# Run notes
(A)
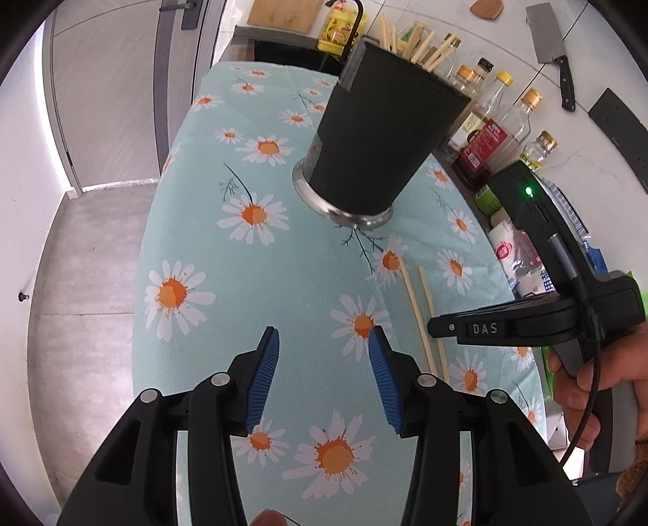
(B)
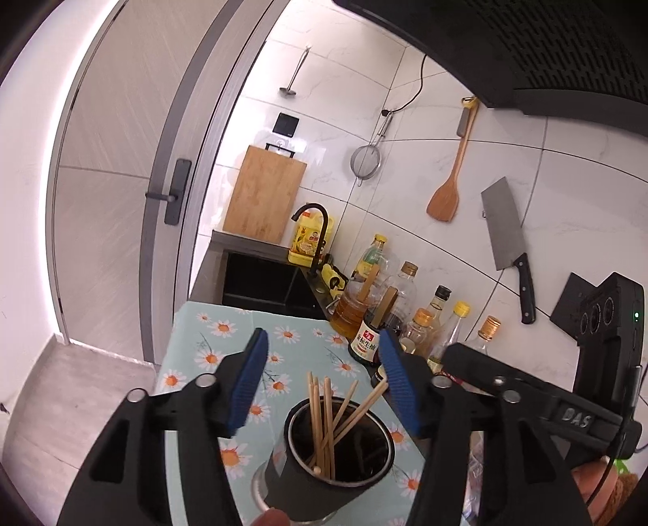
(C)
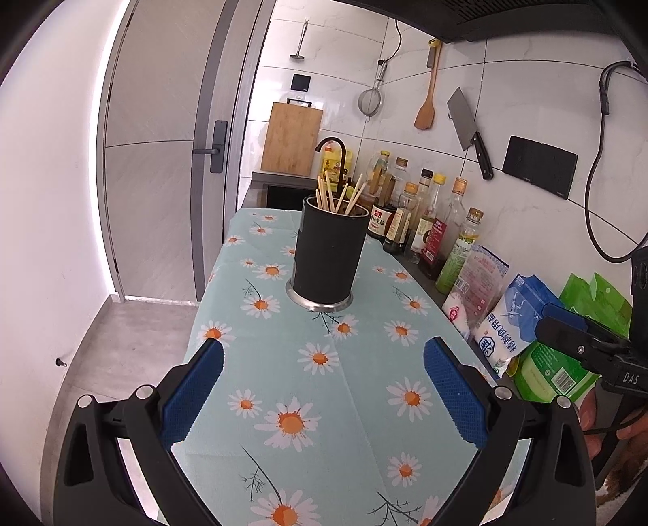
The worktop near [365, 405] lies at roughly 262 millimeters from the camera.
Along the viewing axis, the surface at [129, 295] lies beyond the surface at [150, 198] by 253 millimeters.
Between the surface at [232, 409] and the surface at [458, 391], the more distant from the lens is the surface at [232, 409].
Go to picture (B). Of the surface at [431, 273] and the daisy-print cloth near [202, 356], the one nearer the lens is the daisy-print cloth near [202, 356].
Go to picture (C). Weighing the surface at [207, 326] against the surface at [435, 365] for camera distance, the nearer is the surface at [435, 365].
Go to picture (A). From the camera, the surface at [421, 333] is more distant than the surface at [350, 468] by 74 millimeters.
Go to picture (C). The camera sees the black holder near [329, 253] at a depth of 362 millimeters.
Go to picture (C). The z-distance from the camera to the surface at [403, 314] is 437 millimeters.
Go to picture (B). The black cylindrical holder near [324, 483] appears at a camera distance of 139 millimeters.
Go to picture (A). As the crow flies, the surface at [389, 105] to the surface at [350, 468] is 256 millimeters.
